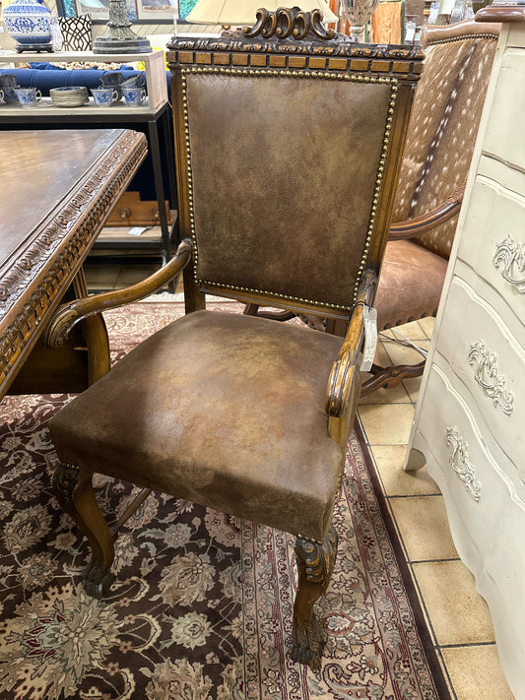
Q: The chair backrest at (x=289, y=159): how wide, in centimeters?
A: approx. 49.2cm
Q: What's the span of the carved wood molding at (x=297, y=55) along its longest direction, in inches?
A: approx. 20.7in
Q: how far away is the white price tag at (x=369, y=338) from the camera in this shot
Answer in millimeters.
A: approx. 1343mm
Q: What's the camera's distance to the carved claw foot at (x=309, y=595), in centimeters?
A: approx. 132.2cm
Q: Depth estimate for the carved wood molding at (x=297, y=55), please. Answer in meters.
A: approx. 1.370m
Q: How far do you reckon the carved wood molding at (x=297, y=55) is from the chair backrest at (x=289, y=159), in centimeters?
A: approx. 20.9cm
